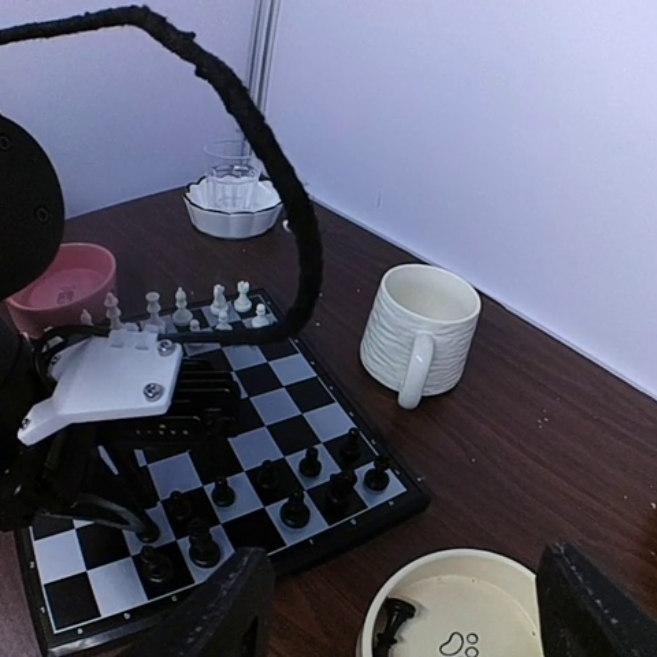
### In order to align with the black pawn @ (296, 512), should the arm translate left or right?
Left.

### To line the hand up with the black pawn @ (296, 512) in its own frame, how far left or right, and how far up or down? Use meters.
Move the gripper 0.067 meters left and 0.133 meters down.

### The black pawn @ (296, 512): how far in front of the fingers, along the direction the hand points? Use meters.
0.141 meters from the fingertips.

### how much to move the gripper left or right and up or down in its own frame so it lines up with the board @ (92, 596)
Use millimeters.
The sideways and vertical offset from the gripper's axis to the board @ (92, 596) is 180 millimeters left and 137 millimeters down.

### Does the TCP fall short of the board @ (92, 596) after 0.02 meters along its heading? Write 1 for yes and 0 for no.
1

